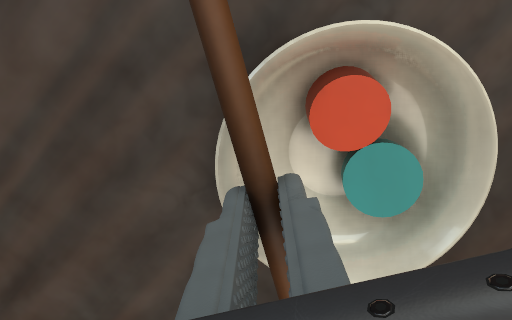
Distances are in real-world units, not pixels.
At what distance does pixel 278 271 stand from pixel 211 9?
0.124 m

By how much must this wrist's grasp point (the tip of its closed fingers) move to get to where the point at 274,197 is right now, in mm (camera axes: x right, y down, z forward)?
(3, -4, -16)

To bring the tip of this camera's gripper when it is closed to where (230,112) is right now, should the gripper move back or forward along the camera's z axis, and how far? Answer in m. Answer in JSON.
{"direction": "back", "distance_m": 0.027}

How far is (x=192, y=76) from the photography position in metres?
0.256

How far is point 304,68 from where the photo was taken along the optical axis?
235mm

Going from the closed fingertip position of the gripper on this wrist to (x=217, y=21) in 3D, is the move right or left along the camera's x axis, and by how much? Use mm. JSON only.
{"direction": "left", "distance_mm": 22}

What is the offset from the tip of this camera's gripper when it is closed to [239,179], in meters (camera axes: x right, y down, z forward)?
(-0.017, -0.008, 0.060)

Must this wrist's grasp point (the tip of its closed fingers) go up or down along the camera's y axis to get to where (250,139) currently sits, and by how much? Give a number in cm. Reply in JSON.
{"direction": "up", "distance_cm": 3.0}

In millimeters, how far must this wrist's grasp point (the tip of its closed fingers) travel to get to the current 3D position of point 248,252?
50

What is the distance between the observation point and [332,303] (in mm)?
68

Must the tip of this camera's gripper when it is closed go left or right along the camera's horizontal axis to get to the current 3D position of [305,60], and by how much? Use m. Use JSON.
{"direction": "right", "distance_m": 0.025}

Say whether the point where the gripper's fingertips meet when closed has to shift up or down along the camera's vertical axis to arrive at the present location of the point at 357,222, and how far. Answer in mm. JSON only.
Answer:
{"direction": "down", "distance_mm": 26}

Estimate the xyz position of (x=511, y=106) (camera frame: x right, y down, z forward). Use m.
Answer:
(0.186, -0.039, 0.262)

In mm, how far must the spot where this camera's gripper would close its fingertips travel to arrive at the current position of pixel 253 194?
19

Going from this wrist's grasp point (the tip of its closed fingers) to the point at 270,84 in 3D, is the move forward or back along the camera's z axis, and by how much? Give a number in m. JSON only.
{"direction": "forward", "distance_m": 0.048}

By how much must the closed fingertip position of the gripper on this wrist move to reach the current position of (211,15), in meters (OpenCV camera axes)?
(-0.024, -0.080, -0.039)

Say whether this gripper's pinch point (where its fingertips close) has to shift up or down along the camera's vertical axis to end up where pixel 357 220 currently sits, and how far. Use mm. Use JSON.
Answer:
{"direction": "down", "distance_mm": 24}

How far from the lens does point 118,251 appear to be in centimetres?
29.6
